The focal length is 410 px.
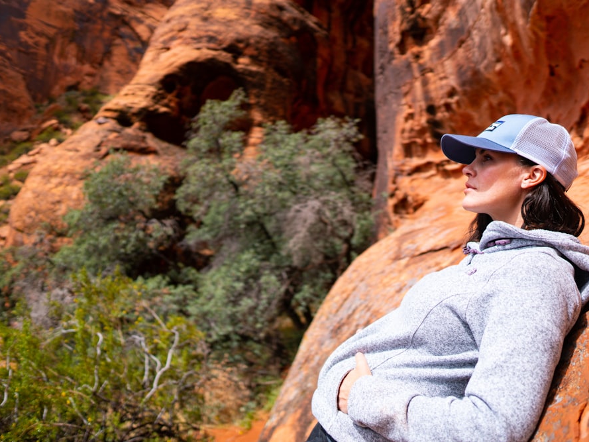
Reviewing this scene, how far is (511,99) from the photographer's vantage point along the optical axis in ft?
14.0

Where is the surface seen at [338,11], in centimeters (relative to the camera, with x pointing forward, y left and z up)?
(1127, -121, 570)

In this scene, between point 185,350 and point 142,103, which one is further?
point 142,103

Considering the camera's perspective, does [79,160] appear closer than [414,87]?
No

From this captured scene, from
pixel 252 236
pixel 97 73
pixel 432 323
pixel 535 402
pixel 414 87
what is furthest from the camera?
pixel 97 73

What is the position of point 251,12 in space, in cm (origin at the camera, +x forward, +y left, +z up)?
(941, 97, 471)

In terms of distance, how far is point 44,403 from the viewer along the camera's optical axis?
2685mm

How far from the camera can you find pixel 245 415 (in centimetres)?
510

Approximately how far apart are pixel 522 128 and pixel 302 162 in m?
5.60

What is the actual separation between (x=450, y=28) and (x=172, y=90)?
5985 millimetres

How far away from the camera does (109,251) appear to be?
266 inches

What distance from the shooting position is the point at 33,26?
24.0 ft

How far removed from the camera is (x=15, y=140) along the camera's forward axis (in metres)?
6.84

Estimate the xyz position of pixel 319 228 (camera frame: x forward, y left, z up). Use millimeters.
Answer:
(6315, -386, -121)

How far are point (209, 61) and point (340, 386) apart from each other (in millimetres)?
8744

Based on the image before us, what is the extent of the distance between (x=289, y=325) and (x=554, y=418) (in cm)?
654

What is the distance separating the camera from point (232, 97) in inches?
321

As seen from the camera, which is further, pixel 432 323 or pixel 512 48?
pixel 512 48

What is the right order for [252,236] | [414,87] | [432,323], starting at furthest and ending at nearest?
1. [252,236]
2. [414,87]
3. [432,323]

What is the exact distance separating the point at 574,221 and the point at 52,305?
158 inches

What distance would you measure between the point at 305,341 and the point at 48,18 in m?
8.34

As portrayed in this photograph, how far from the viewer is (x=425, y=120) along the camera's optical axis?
554 centimetres

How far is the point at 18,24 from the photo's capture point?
22.1 ft
